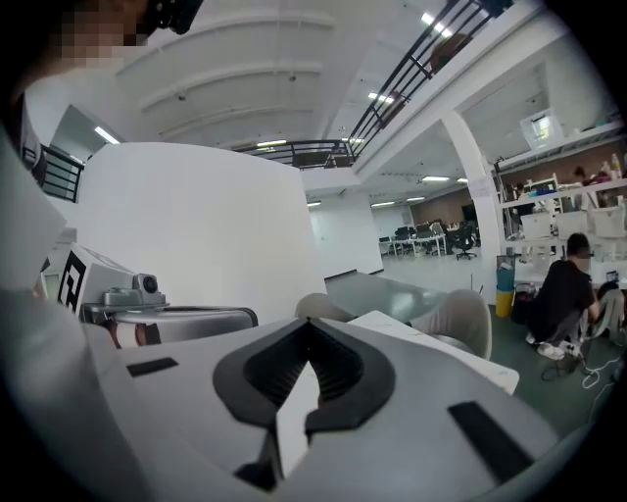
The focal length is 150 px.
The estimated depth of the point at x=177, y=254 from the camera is 1.12 meters.
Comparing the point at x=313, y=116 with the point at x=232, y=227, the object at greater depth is the point at x=313, y=116.
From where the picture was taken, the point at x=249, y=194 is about 1.36 meters away.
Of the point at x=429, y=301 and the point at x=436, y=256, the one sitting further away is the point at x=436, y=256.
